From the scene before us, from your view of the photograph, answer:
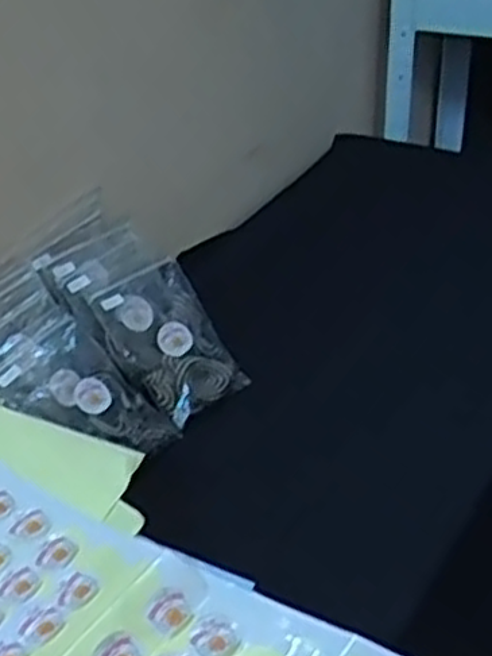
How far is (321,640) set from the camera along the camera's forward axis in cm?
46.2

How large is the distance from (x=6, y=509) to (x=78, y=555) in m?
0.066

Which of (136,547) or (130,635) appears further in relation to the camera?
(136,547)

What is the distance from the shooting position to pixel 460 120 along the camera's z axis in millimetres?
1455

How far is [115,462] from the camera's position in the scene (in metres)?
0.577

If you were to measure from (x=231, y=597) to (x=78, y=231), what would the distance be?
0.386m

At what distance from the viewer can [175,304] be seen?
759 millimetres

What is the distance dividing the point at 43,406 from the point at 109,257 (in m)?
0.171

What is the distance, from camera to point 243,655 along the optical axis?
0.458 metres

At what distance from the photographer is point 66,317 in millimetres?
713

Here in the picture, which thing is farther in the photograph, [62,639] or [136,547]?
[136,547]

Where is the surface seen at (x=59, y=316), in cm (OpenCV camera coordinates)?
(-15.3, -0.9, 71.1)

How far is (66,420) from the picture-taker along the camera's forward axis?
0.665m

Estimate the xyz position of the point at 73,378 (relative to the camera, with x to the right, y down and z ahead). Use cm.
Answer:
(-13.8, 4.0, 68.9)

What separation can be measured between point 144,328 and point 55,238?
10.7cm

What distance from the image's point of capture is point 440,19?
122.7 centimetres

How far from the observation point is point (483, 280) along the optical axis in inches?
53.93

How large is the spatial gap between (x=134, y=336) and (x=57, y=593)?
0.948ft

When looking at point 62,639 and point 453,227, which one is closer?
point 62,639

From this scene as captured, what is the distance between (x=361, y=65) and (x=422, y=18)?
11.1 cm

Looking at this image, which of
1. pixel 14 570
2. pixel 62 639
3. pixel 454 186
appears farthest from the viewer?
pixel 454 186

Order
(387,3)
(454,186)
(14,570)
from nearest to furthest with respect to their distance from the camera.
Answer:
(14,570) → (387,3) → (454,186)

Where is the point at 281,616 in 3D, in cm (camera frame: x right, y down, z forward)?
(1.9, 16.0, 47.6)
